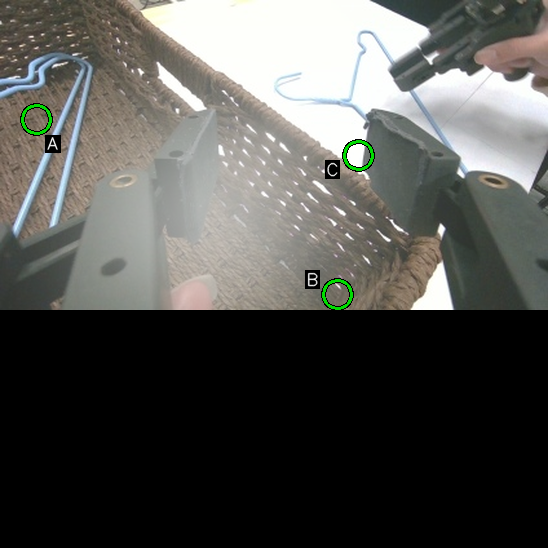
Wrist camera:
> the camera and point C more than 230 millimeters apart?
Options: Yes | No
Yes
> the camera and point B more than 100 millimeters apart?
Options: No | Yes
Yes
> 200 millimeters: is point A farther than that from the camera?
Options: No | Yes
Yes
